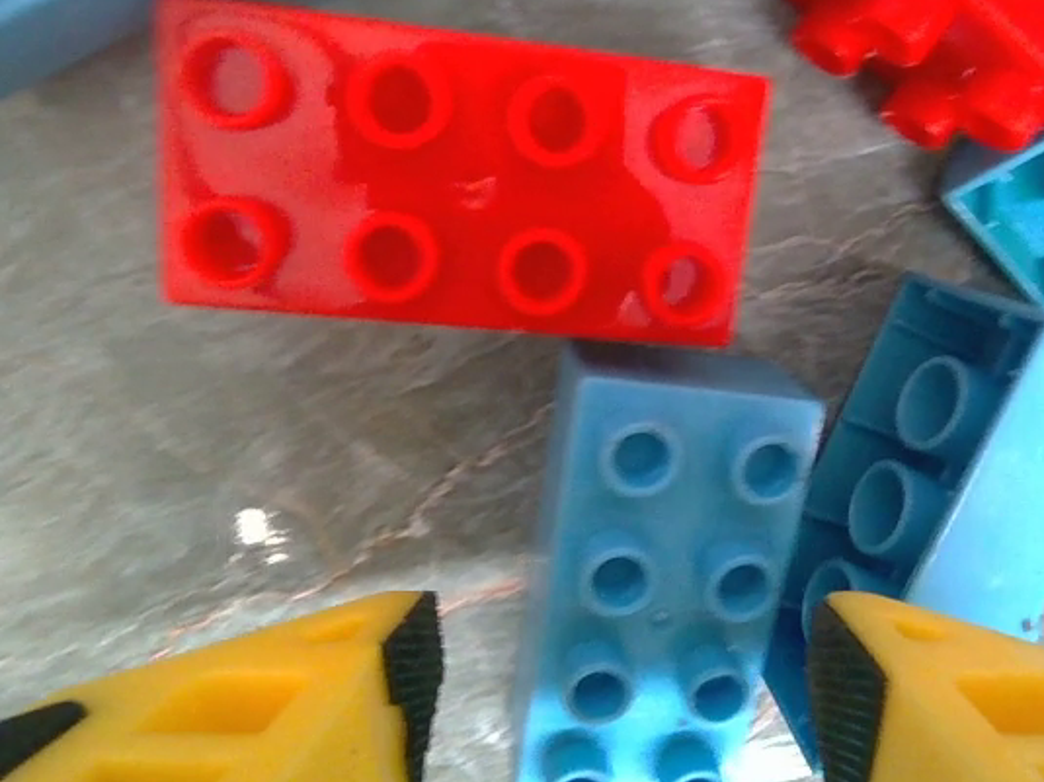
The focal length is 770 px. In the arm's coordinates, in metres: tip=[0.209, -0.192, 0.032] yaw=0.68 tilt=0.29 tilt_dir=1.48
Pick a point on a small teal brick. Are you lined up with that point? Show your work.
Small teal brick: pixel (683, 449)
Where the gripper would land: (621, 617)
Offset right in the picture ≈ 0.008 m
Offset up in the picture ≈ 0.022 m
Picture right, in the arm's axes = (cos(yaw), sin(yaw)) = (cos(0.68), sin(0.68)) = (0.778, 0.629)
Picture up, in the arm's axes = (-sin(yaw), cos(yaw)) = (-0.629, 0.778)
Move = offset right × picture right + offset up × picture up = 0.008 × (0.778, 0.629) + 0.022 × (-0.629, 0.778) = (-0.008, 0.022) m
New position = tip + move = (0.209, -0.192) + (-0.008, 0.022) = (0.201, -0.170) m
Length of the move = √((-0.008)² + 0.022²) = 0.023 m
Lined up (within 0.02 m)? 0.023 ≥ 0.02, so no
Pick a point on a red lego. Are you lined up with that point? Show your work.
Red lego: pixel (365, 166)
Where the gripper would land: (621, 617)
Offset right in the picture ≈ -0.026 m
Offset up in the picture ≈ 0.056 m
Picture right, in the arm's axes = (cos(yaw), sin(yaw)) = (cos(0.68), sin(0.68)) = (0.778, 0.629)
Picture up, in the arm's axes = (-sin(yaw), cos(yaw)) = (-0.629, 0.778)
Move = offset right × picture right + offset up × picture up = -0.026 × (0.778, 0.629) + 0.056 × (-0.629, 0.778) = (-0.055, 0.027) m
New position = tip + move = (0.209, -0.192) + (-0.055, 0.027) = (0.154, -0.165) m
Length of the move = √((-0.055)² + 0.027²) = 0.061 m
Lined up (within 0.02 m)? 0.061 ≥ 0.02, so no
